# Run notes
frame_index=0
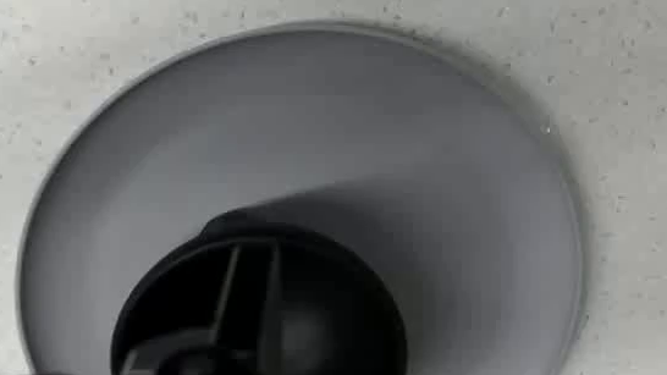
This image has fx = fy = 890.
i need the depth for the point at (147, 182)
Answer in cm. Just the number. 40.4
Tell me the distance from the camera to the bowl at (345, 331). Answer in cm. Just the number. 37.7
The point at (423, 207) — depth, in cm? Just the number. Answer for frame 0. 42.3
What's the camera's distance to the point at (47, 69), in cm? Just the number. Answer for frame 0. 38.3
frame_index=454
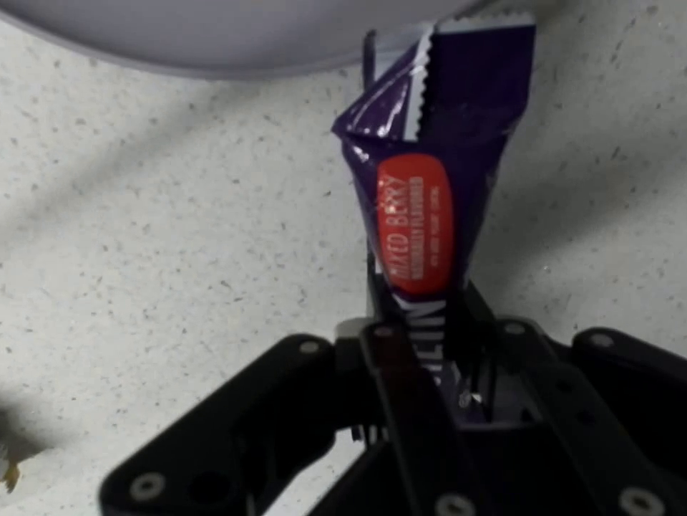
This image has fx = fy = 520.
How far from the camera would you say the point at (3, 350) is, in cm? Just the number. 21.9
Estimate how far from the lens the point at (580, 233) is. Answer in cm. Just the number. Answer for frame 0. 42.3
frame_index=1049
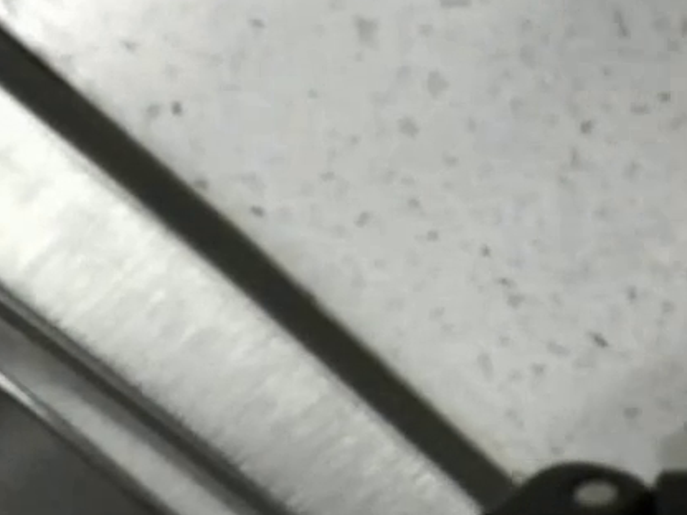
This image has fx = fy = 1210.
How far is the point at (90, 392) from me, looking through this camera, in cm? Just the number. 20.0
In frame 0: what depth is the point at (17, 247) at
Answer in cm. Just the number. 39.3
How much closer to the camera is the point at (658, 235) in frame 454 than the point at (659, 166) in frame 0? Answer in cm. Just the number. 20.7
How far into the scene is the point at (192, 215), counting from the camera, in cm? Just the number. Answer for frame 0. 41.3
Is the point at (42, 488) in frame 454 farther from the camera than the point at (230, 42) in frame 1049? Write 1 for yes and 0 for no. 1
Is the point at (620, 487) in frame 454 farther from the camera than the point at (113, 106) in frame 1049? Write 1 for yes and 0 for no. 0
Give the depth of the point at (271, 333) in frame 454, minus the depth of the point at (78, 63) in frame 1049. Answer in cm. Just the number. 5.1
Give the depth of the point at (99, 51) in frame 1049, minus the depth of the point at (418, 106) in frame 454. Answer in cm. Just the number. 5.9
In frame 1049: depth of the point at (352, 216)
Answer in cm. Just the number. 17.5
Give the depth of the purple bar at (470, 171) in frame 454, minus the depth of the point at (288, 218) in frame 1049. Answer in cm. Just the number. -5.3
